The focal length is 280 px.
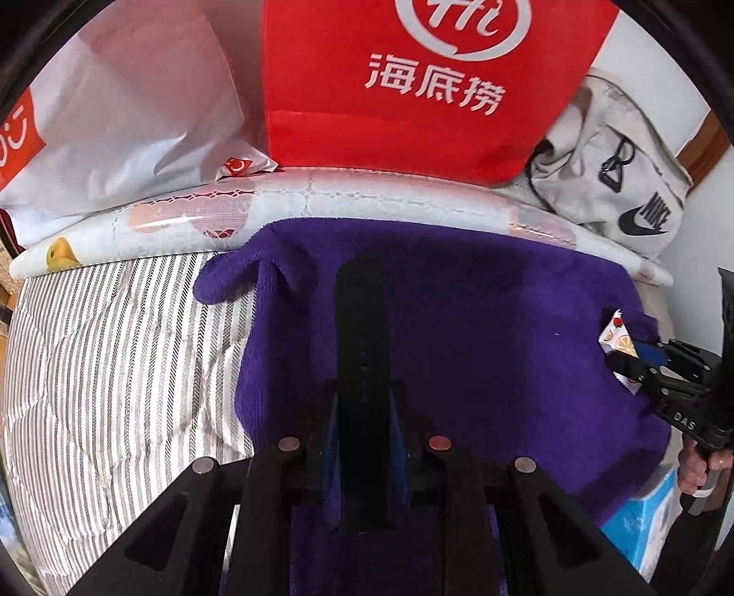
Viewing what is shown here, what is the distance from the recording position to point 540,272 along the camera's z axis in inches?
7.07

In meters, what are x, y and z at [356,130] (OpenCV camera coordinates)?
(-0.004, -0.134, 0.169)

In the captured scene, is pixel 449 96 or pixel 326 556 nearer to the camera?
pixel 326 556

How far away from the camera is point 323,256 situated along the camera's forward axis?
145mm

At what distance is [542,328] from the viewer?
0.178 metres

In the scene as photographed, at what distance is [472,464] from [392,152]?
0.207 meters

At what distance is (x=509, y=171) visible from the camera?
20.6cm

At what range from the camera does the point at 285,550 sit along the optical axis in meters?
0.043

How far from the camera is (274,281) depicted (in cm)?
12.2

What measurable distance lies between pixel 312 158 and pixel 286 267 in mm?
117

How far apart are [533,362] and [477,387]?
0.053 m

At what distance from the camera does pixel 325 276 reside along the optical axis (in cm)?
15.1

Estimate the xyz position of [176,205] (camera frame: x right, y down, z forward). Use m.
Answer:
(-0.108, -0.065, 0.127)

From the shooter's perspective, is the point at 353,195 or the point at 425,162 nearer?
the point at 353,195

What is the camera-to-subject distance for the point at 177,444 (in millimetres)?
117

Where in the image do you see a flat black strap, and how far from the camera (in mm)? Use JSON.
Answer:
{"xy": [359, 321], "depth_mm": 107}

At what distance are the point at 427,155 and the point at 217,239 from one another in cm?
16.5

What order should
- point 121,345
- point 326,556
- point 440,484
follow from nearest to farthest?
1. point 440,484
2. point 326,556
3. point 121,345
